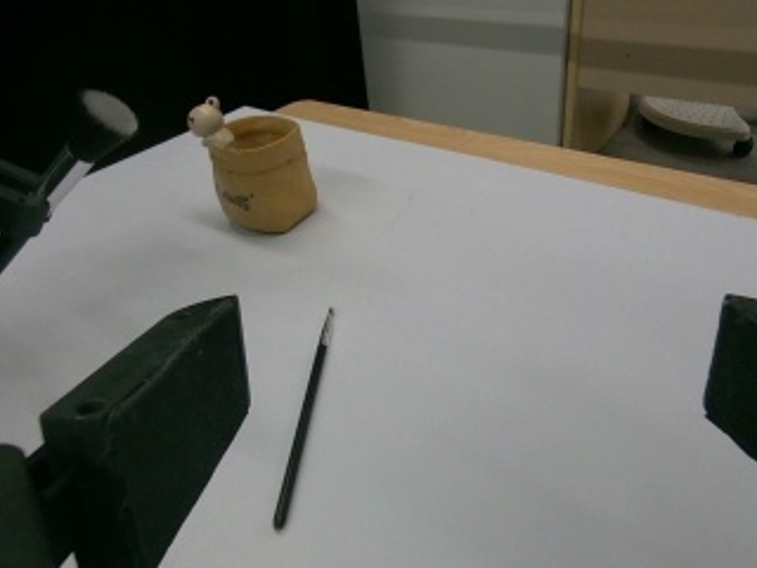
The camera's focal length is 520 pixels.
### Dragging the cup to the left in the image: toward the centre or away from the centre? Format: JSON
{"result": "away from the centre"}

### To remove the cup from the shot by discarding one half, right or left, which half goes? Format: JSON
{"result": "left"}

